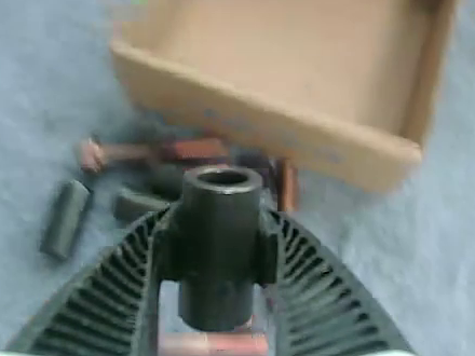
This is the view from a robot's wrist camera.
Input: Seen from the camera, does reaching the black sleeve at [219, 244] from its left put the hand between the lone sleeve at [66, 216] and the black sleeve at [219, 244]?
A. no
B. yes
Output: B
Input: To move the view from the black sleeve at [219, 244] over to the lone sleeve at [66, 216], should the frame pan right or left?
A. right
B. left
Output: B
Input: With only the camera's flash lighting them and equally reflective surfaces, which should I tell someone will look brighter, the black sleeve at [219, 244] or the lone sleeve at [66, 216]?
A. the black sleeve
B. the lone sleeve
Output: A
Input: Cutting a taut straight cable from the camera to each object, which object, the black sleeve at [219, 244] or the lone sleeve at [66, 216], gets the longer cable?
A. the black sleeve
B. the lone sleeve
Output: B
